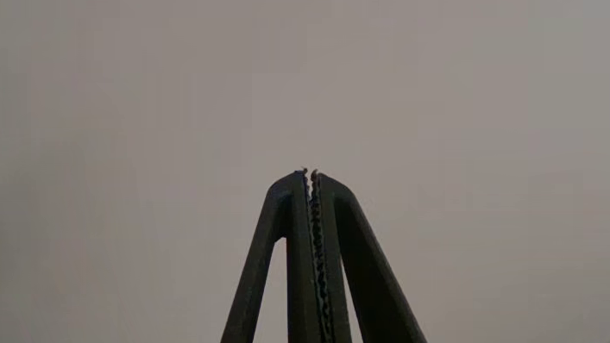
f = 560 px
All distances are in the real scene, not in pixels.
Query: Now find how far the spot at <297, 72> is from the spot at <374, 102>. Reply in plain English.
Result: 5.4 cm or so.
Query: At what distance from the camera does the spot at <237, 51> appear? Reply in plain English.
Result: About 33.8 cm from the camera.
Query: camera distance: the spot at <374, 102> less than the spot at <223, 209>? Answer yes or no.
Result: yes
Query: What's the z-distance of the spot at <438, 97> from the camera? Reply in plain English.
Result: About 36.2 cm from the camera.
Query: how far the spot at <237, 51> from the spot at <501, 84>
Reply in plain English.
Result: Close to 16.2 cm.
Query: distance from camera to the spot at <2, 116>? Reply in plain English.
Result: The spot at <2, 116> sits about 37.6 cm away.
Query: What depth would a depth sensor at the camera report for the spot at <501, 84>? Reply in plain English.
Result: Maybe 35.5 cm.
